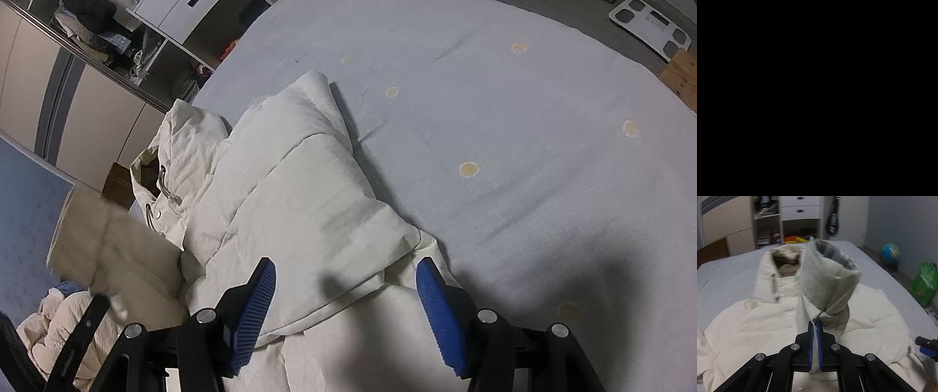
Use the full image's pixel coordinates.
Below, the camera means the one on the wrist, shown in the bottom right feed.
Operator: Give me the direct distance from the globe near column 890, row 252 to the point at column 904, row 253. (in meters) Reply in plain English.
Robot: Somewhere around 0.367 metres.
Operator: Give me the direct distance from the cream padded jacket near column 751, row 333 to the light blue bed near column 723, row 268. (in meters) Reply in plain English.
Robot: Somewhere around 0.679 metres.
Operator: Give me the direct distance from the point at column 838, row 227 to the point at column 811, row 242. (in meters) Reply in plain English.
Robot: Somewhere around 1.997 metres.
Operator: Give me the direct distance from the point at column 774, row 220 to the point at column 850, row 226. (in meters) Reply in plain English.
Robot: Somewhere around 1.333 metres.
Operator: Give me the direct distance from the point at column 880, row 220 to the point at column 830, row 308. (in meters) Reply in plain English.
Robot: Somewhere around 2.161 metres.
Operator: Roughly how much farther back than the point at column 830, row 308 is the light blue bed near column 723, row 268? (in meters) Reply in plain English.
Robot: About 0.483 metres further away.
